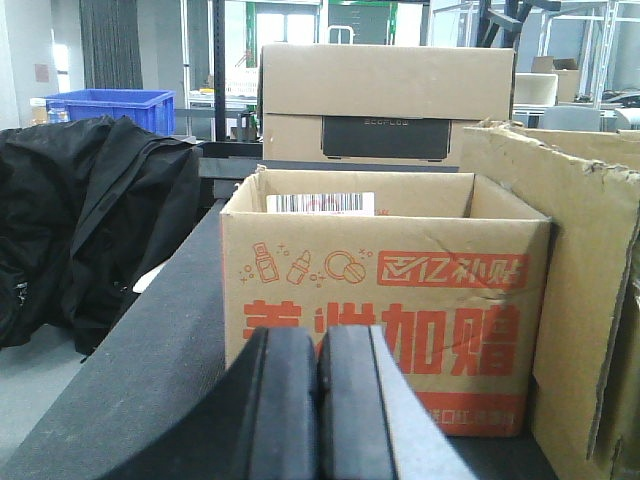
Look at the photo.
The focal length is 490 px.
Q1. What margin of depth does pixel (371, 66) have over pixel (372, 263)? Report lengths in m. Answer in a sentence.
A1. The gap is 0.593 meters.

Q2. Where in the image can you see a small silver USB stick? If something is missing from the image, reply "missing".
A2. missing

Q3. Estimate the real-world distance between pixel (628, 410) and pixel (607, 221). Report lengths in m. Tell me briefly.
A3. Close to 0.092 meters.

